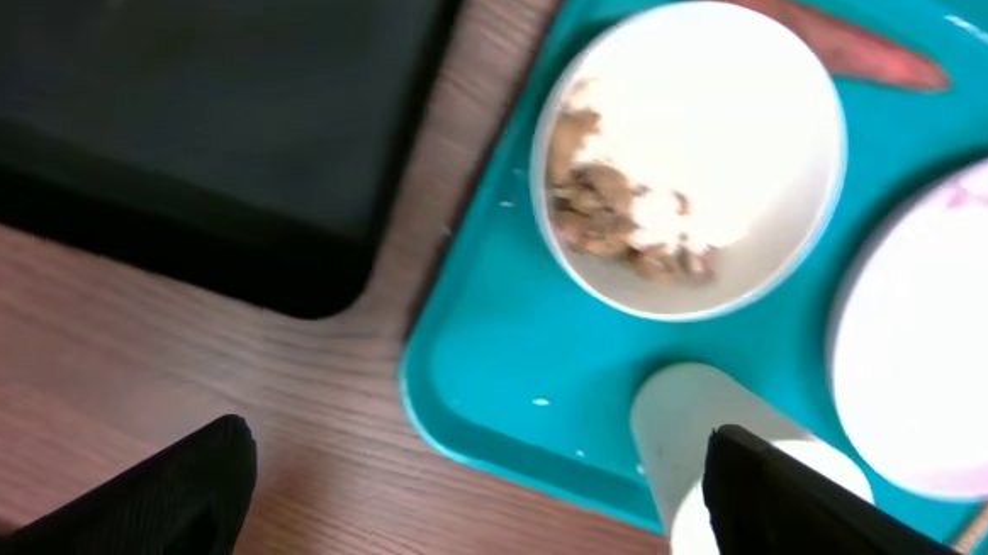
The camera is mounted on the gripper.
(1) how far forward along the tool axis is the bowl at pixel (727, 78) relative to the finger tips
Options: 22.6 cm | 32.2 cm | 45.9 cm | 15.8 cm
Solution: 15.8 cm
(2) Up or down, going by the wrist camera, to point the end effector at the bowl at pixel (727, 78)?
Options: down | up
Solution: up
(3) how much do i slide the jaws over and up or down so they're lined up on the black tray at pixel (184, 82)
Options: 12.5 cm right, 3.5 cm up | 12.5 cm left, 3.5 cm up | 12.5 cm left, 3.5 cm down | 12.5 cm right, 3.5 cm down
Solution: 12.5 cm left, 3.5 cm up
